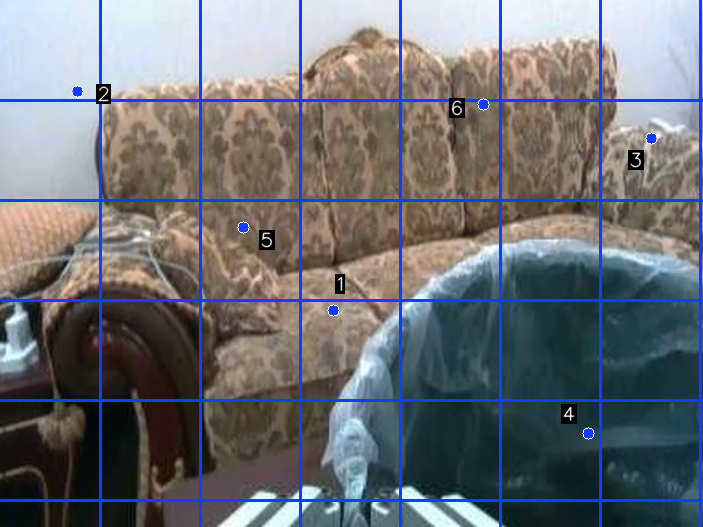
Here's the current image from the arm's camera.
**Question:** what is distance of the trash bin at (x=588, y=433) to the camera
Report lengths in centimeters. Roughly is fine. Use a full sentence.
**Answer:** The photo places the trash bin at (x=588, y=433) at a depth of 25 centimeters.

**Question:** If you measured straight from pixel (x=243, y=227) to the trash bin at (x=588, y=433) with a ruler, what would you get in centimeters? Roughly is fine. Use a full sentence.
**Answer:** A straight line from pixel (x=243, y=227) to the trash bin at (x=588, y=433) would be 162 centimeters long.

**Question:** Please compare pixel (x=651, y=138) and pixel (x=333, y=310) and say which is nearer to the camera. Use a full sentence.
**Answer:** Of pixel (x=651, y=138) and pixel (x=333, y=310), the lower depth value goes to pixel (x=333, y=310).

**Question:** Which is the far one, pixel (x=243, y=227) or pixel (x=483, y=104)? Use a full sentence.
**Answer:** Ranking pixel (x=243, y=227) and pixel (x=483, y=104) by depth, the farther comes out as pixel (x=483, y=104).

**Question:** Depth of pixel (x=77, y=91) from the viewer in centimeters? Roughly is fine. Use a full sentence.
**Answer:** The depth of pixel (x=77, y=91) is 186 centimeters.

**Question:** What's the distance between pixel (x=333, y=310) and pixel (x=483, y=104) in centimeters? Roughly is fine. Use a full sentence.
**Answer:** Taking depth into account, pixel (x=333, y=310) and pixel (x=483, y=104) are 98 centimeters apart.

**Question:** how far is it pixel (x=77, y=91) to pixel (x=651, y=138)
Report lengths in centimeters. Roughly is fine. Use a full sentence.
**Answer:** The estimated distance from pixel (x=651, y=138) to pixel (x=77, y=91) is 214 centimeters.

